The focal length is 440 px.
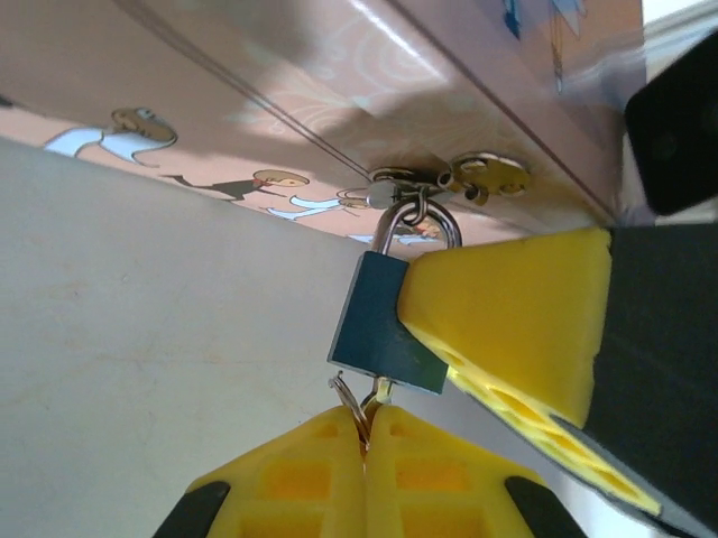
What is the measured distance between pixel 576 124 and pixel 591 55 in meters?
0.031

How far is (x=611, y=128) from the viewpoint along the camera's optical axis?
126 mm

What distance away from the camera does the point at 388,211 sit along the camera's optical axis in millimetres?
97

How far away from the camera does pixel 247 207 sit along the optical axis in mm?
132

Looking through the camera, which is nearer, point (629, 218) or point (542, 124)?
point (542, 124)

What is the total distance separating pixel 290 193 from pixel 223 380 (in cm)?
5.5

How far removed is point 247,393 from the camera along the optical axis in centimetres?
12.7

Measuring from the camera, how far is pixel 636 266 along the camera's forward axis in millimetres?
76

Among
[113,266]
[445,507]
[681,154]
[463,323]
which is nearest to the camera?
[445,507]

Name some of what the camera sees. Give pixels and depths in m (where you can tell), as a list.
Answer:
- key (383, 390): 0.090 m
- padlock (376, 325): 0.087 m
- pink box (281, 79)

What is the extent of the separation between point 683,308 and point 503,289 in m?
0.030

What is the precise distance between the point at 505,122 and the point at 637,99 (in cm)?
9.4

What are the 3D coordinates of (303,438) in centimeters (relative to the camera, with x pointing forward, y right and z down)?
(7.7, -1.0, 3.0)

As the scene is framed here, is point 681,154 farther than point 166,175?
Yes

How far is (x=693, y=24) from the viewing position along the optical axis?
57.5 cm

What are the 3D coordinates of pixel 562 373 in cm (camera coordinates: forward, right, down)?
(7.2, 3.4, 1.7)

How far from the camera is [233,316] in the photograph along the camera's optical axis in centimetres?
12.6

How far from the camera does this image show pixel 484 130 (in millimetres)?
74
